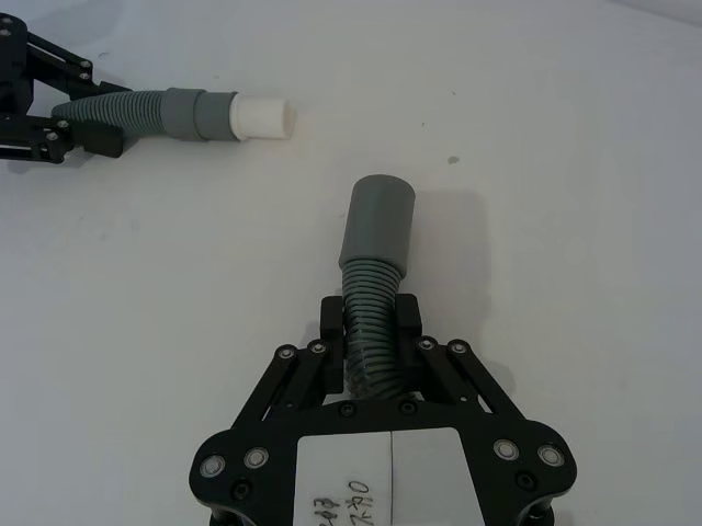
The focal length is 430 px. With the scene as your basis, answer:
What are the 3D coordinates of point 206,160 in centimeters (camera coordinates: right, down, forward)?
(-7.6, -5.3, 22.5)

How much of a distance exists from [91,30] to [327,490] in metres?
0.34

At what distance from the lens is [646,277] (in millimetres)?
164

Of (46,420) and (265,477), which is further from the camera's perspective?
(46,420)

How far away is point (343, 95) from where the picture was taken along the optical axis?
229 mm

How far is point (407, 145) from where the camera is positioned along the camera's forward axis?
0.21 m

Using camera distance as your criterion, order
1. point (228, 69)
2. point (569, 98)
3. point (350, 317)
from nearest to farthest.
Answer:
1. point (350, 317)
2. point (569, 98)
3. point (228, 69)

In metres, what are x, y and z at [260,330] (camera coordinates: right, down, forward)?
(-0.039, 0.028, 0.179)

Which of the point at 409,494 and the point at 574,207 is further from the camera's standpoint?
the point at 574,207

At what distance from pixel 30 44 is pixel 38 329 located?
144mm

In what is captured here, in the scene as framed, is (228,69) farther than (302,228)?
Yes

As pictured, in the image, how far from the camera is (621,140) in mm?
192

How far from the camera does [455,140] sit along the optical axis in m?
0.21

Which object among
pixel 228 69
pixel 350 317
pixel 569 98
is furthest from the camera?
pixel 228 69

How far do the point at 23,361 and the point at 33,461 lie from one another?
1.78 inches

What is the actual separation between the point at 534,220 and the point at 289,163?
118mm

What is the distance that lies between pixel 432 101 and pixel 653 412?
6.46 inches

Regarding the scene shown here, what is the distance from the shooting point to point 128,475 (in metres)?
0.16

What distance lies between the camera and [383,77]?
0.23 metres

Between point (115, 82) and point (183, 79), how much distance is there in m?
0.05

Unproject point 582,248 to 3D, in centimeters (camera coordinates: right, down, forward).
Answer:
(9.3, -0.6, 17.3)

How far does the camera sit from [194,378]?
175 millimetres

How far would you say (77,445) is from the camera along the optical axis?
0.17m
